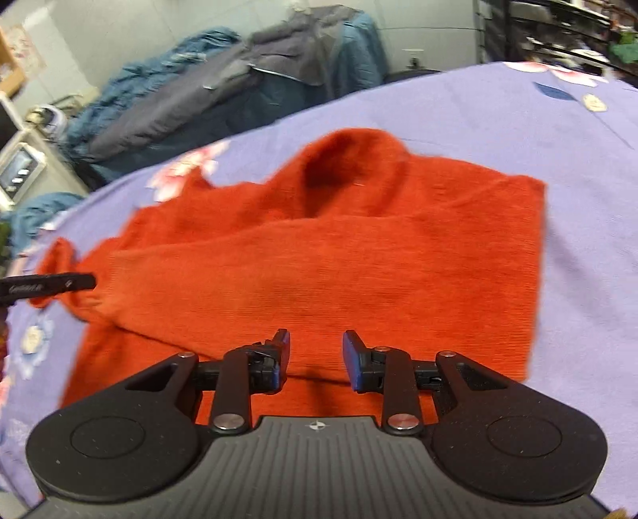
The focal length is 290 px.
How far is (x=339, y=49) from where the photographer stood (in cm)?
61.8

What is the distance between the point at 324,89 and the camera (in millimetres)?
688

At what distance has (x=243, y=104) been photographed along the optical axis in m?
0.706

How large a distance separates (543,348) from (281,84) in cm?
74.6

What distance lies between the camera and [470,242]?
0.186 meters

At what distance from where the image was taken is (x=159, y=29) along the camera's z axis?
3.679 feet

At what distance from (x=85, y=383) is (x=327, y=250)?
0.303 meters

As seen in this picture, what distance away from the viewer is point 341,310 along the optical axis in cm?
19.4

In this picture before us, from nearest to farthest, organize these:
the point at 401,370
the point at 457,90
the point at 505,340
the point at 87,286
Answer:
the point at 401,370
the point at 505,340
the point at 87,286
the point at 457,90

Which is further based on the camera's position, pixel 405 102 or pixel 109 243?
pixel 109 243

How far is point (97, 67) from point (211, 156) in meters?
2.125

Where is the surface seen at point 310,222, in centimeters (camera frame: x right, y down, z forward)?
(-0.5, -3.2, 23.5)

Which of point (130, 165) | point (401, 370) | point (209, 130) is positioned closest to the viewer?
point (401, 370)

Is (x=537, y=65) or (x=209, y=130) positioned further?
(x=209, y=130)

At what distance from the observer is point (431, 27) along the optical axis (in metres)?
0.866

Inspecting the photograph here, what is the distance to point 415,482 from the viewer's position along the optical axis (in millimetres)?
40

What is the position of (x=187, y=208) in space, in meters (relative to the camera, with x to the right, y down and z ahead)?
(-0.152, -0.064, 0.325)

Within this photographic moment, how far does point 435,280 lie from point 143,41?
2.016 m

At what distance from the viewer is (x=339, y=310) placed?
19.4cm

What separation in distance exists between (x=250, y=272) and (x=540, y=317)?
8.59 inches

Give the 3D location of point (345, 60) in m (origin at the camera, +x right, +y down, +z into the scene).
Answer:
(0.076, -0.530, 0.654)

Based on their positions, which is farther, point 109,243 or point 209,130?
point 209,130

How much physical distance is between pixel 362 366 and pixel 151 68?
5.486 feet
